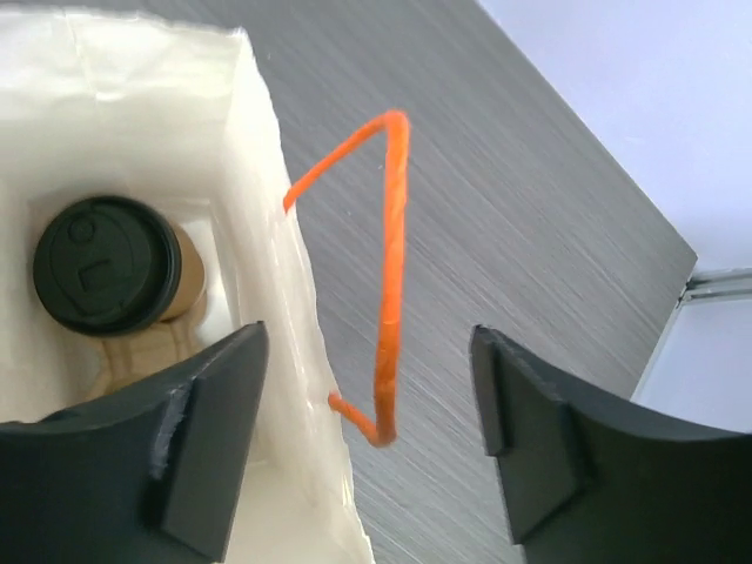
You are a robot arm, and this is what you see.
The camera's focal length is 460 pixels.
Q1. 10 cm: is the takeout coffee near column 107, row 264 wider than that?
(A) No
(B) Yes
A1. (A) No

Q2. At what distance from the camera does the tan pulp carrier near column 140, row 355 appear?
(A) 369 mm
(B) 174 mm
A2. (A) 369 mm

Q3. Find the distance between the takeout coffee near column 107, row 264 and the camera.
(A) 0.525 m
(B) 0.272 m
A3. (B) 0.272 m

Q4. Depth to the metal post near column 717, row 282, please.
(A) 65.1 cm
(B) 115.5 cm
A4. (A) 65.1 cm

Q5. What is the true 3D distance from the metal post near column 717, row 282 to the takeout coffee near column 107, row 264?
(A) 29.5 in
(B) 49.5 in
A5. (A) 29.5 in

